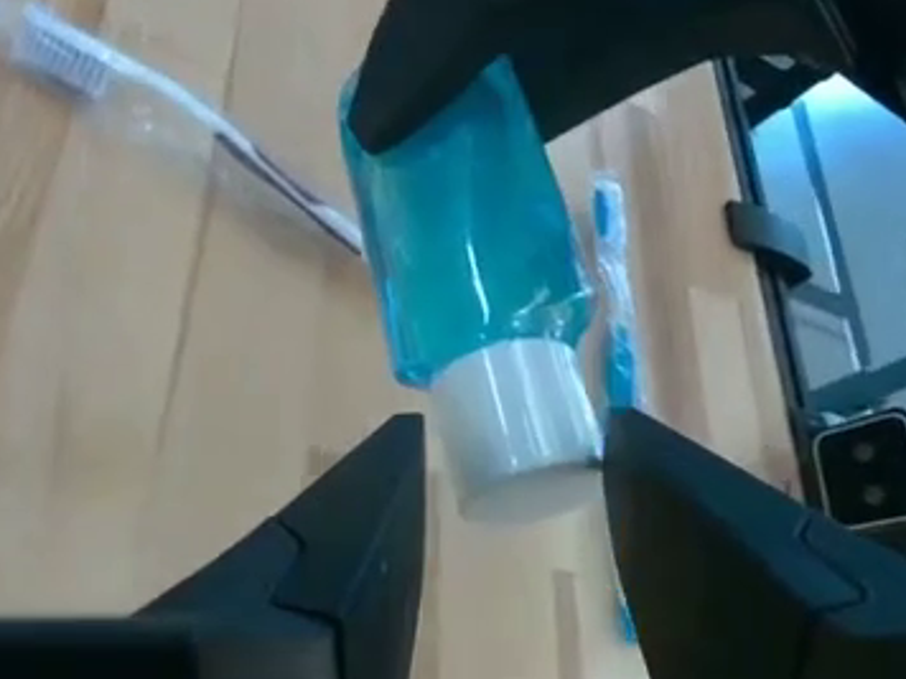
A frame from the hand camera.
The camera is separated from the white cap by 9.6 cm.
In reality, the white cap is 1.8 cm wide.
